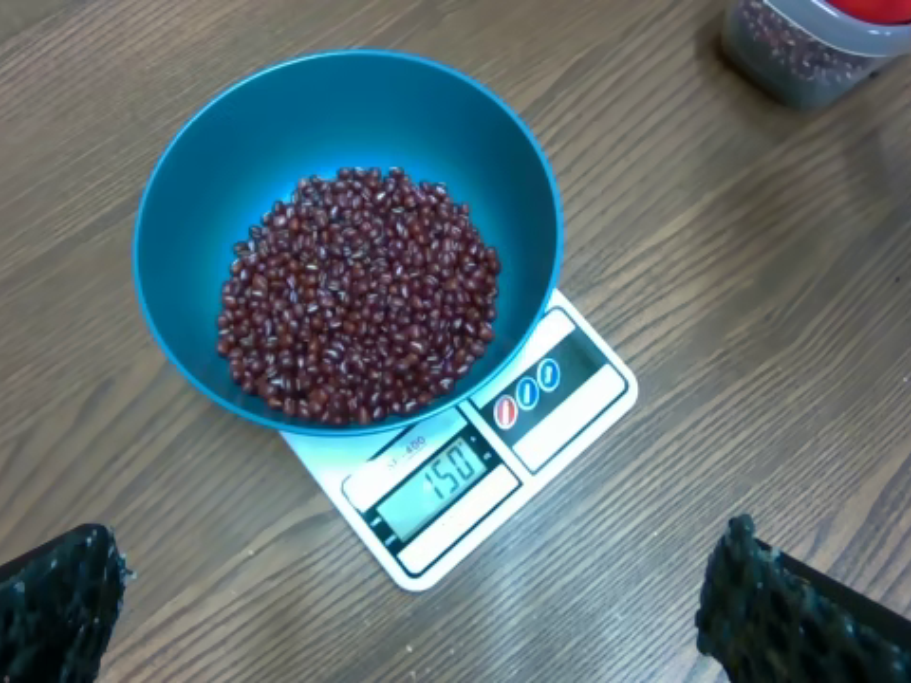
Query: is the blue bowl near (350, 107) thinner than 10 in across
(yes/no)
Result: Yes
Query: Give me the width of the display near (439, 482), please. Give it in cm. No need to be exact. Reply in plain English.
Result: The physical width of the display near (439, 482) comes out to 2 cm.
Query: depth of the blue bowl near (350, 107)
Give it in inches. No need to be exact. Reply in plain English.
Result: Looking through the camera, the blue bowl near (350, 107) is about 11 in away.
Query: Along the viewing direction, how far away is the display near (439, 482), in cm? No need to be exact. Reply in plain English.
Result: The estimated depth of the display near (439, 482) from the camera is 29 cm.
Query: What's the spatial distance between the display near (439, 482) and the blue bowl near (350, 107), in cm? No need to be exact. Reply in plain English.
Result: The vector from the display near (439, 482) to the blue bowl near (350, 107) has a length of 18 cm.
